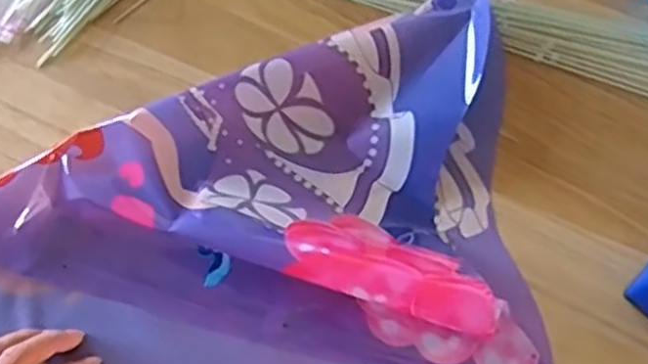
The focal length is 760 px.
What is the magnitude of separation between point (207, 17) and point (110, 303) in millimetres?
274

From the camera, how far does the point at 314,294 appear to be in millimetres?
560

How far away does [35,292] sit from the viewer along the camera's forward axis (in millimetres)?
540

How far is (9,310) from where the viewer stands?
1.762 feet

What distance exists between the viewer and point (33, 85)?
61.7 cm

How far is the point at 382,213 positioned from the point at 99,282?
0.728 feet

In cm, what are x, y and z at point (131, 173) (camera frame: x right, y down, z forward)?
(-14.7, -0.6, 56.4)

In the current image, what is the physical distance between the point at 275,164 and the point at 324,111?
64 millimetres

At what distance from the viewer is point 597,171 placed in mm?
635

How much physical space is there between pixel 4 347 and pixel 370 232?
0.901ft

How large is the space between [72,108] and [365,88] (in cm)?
24.1

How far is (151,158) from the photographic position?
56.9cm

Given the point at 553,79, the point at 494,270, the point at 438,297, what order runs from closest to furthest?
the point at 438,297 → the point at 494,270 → the point at 553,79

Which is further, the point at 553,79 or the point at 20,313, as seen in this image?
the point at 553,79

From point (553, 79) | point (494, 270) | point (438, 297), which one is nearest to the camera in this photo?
point (438, 297)

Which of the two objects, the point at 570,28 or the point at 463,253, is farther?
the point at 570,28

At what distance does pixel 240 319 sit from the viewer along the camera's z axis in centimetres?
54.7

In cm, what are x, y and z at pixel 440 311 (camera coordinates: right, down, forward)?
(7.7, 8.8, 51.5)

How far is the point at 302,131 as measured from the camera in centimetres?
61.1

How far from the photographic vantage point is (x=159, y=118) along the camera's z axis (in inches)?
23.03

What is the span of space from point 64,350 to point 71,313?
0.122 feet

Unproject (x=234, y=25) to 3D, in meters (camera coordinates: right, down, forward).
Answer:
(-0.080, -0.137, 0.672)
